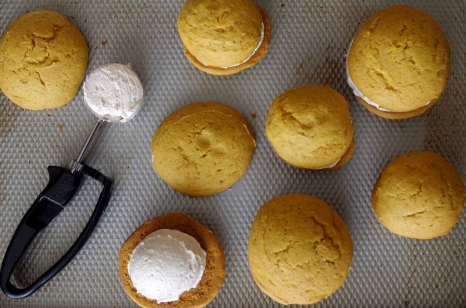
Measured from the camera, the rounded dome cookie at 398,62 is 10.8 inches away.
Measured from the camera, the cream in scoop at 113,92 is 12.0 inches away.
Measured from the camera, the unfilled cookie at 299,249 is 10.4 inches away.
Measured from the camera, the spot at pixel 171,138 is 11.8 inches away.
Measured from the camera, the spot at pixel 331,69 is 12.6 inches away.
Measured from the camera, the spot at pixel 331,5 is 12.7 inches away.
